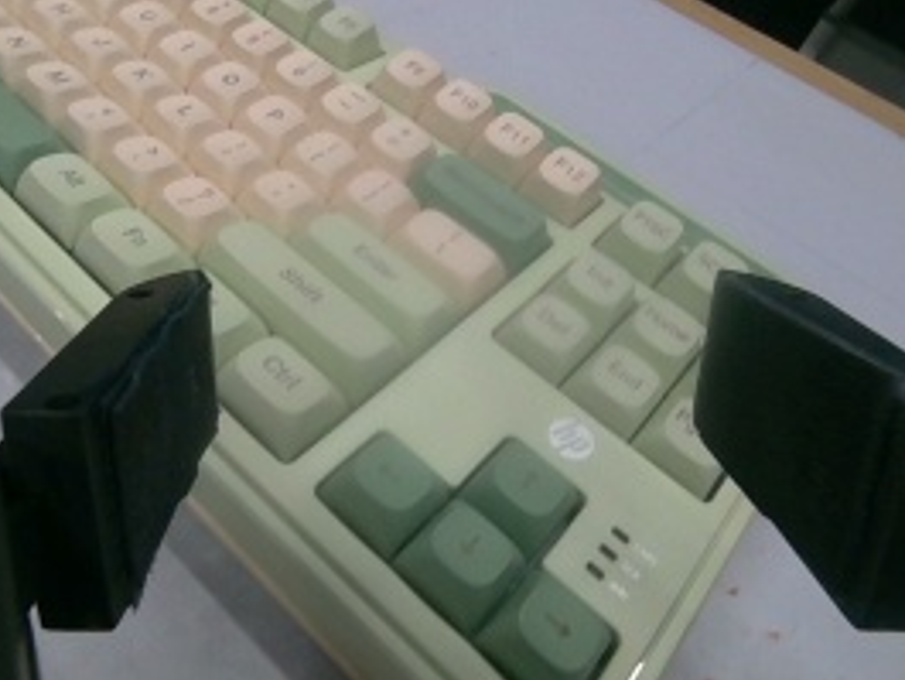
To get to the Ctrl key at x=281, y=398, must the keyboard at x=141, y=114 move right or left in the picture?
A) left B) right
=> B
Which way in the image, up or down, should the robot move the Ctrl key at x=281, y=398 to put it at the keyboard at x=141, y=114?
A) down B) up
=> B
Is the Ctrl key at x=281, y=398 less wide than 0.89 cm?
A) Yes B) No
=> B
